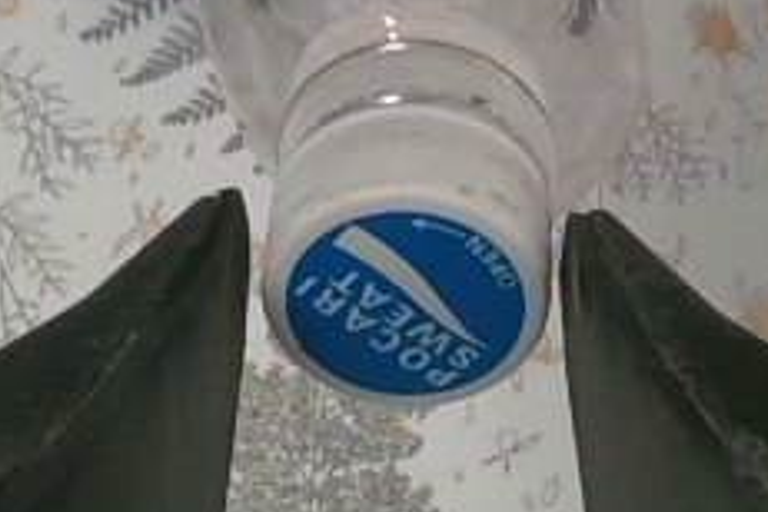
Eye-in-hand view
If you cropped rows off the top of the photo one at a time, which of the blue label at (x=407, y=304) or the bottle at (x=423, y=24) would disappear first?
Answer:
the bottle
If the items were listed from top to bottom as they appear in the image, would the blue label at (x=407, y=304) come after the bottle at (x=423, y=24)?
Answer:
yes
